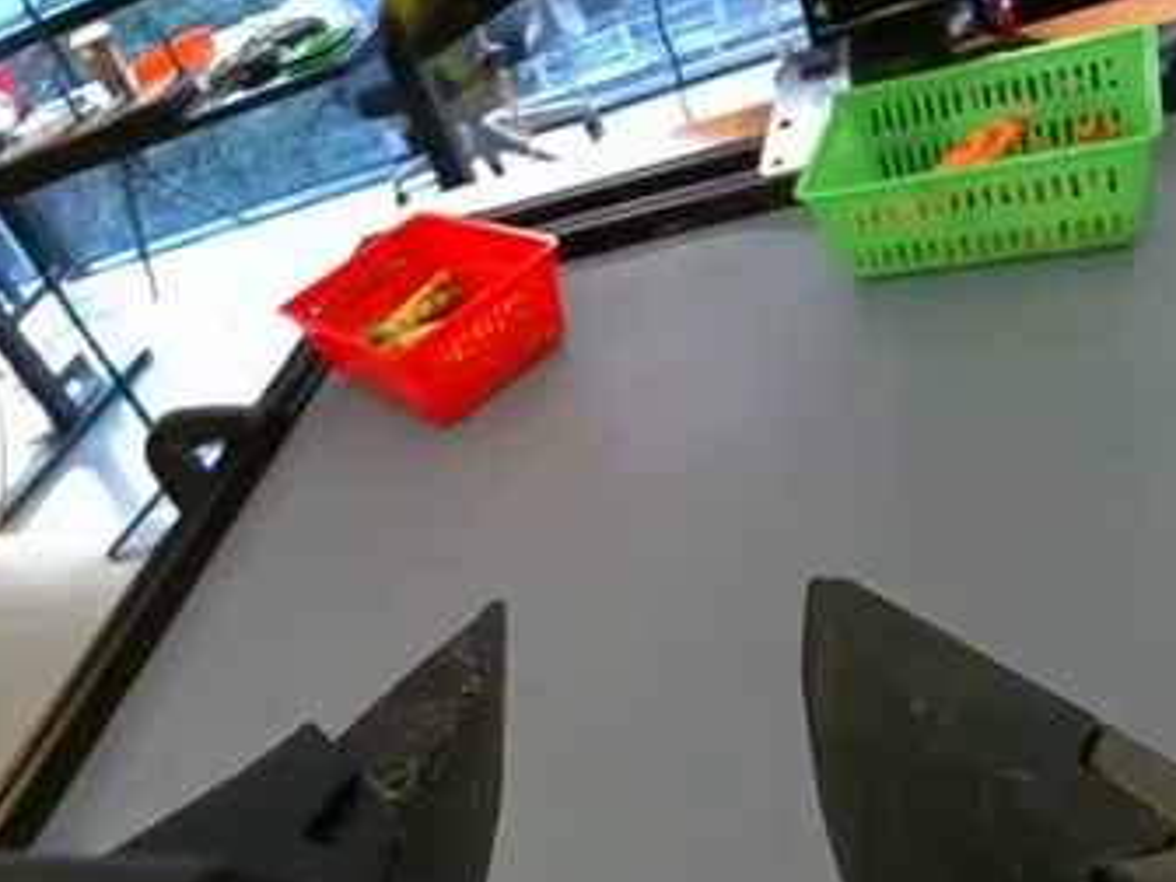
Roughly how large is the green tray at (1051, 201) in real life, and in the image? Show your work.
True size: about 15.5 cm
Edge pixels: (804, 181), (1161, 132)
Apparent size = sqrt((1161 - 804)^2 + (181 - 132)^2) = 360 px
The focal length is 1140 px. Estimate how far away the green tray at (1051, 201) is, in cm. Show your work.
Distance from the camera = focal length * true size / apparent size = 1140 * 15.5 / 360 = 49.1 cm
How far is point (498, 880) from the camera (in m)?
0.35
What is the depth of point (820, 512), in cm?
43.3
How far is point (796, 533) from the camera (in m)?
0.43
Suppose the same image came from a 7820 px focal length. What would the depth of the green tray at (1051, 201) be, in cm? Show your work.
Distance from the camera = focal length * true size / apparent size = 7820 * 15.5 / 360 = 336.7 cm
